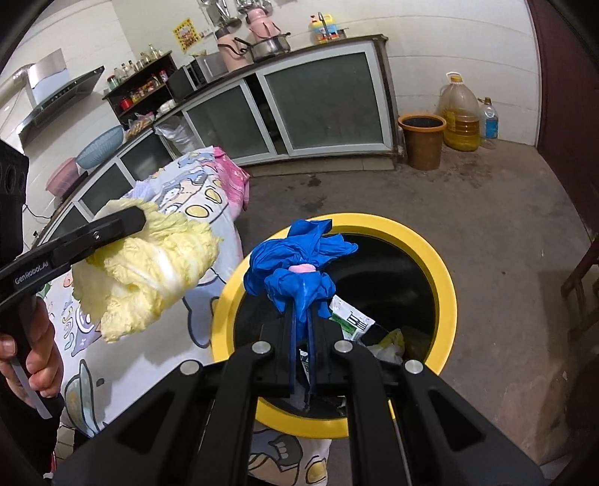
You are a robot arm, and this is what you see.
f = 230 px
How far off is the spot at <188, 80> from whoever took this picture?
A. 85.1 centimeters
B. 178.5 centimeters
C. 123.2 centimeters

C

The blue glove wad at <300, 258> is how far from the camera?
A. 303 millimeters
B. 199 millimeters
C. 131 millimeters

C

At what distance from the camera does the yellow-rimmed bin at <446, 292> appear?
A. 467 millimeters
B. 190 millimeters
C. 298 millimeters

B

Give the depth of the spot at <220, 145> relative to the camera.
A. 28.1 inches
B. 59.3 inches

B

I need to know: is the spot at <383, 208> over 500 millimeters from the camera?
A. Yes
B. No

A

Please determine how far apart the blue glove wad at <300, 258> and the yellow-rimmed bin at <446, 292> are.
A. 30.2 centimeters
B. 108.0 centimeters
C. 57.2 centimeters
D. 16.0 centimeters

D

